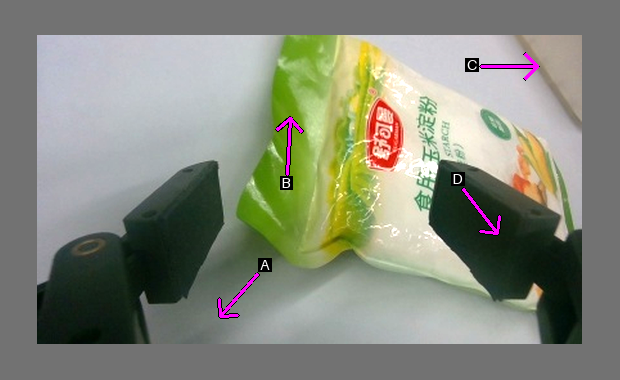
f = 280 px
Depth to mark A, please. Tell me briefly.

Depth: 11.3 cm.

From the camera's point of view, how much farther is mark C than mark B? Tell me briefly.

Looks like 14.1 cm.

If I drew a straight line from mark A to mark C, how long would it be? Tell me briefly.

About 35.8 cm, straight-line.

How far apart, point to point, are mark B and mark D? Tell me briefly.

Close to 9.8 cm.

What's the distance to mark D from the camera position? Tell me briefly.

The depth is 7.4 cm.

